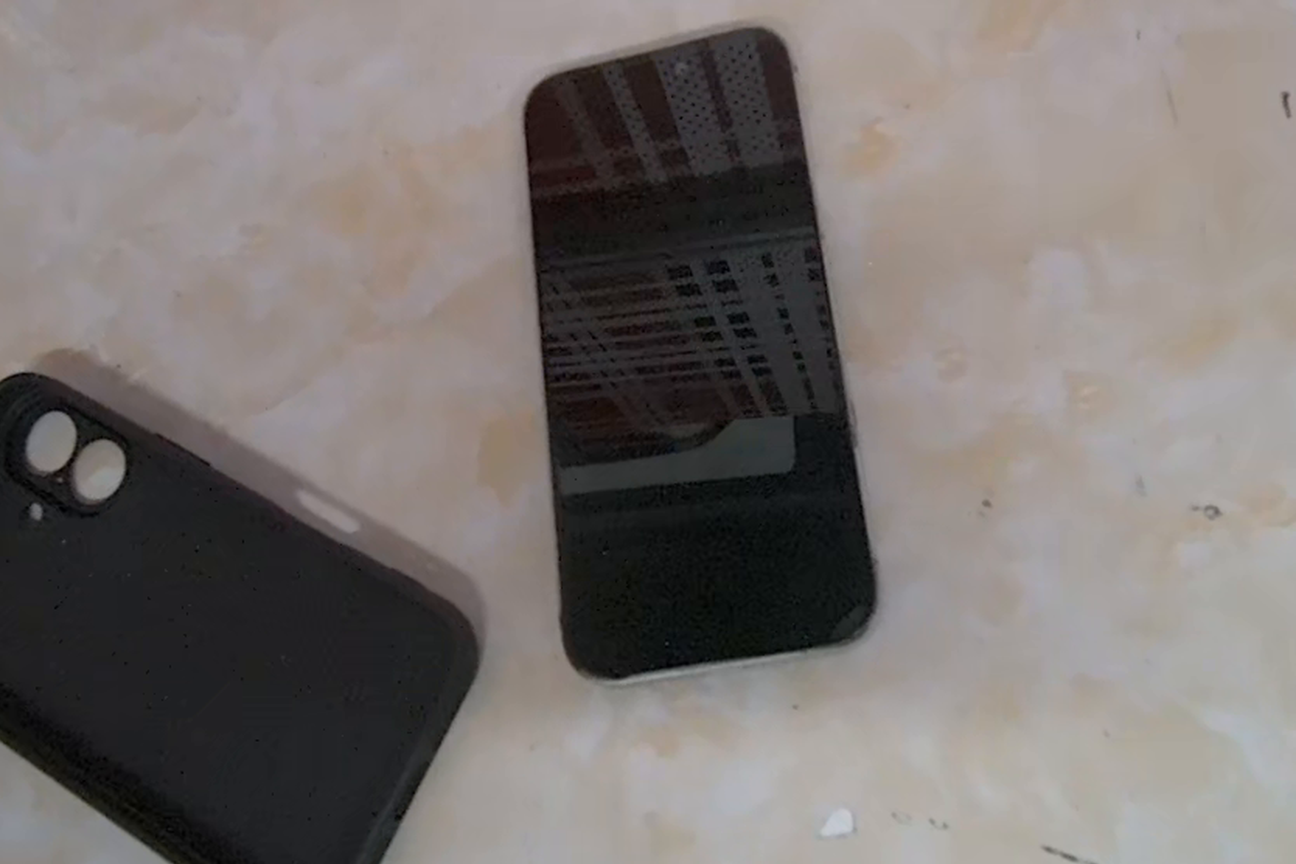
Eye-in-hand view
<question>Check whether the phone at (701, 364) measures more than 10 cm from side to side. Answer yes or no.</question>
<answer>no</answer>
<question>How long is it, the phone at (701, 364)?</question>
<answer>14.4 cm</answer>
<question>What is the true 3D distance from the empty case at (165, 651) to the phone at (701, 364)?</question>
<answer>14.4 cm</answer>
